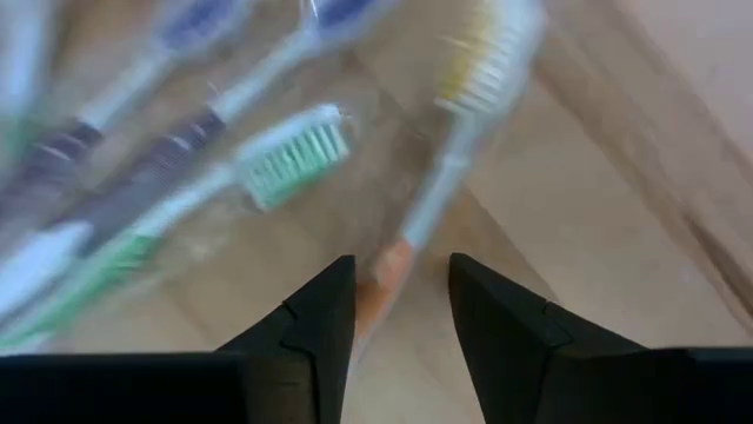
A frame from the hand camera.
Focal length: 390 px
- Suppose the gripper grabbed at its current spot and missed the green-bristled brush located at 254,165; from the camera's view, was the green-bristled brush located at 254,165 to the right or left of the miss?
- Left.
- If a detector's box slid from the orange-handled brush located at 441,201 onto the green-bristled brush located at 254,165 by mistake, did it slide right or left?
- Left.
